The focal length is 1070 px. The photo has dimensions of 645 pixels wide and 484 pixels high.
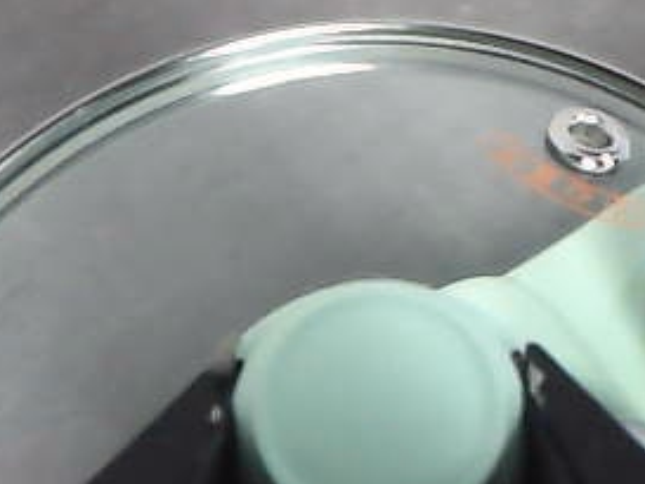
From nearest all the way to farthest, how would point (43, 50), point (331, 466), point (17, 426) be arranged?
point (331, 466), point (17, 426), point (43, 50)

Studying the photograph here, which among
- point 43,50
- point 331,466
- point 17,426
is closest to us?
point 331,466

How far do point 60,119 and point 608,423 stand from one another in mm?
105

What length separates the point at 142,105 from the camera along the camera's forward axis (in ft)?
0.569

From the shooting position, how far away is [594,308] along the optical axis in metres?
0.158

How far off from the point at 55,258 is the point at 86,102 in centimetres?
2.7

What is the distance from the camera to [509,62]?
0.175 metres

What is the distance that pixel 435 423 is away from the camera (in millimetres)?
107

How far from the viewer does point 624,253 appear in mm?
160

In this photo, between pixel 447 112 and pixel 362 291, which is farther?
pixel 447 112

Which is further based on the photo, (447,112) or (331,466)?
(447,112)

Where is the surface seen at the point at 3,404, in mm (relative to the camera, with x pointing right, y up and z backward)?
(-45, -23, -158)

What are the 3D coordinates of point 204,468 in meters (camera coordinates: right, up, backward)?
(-0.010, -0.020, -0.099)

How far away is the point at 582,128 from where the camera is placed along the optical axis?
0.551 feet

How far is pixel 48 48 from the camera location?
484 mm

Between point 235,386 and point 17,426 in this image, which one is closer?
point 235,386

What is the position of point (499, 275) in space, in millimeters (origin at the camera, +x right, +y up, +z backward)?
(27, -5, -163)

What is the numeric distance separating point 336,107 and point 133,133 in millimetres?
33

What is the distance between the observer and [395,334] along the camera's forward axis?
0.369 ft

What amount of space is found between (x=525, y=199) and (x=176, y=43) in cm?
34.1

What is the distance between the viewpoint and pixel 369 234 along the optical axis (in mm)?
167

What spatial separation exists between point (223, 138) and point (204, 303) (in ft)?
0.089

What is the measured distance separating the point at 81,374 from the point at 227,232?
2.9cm
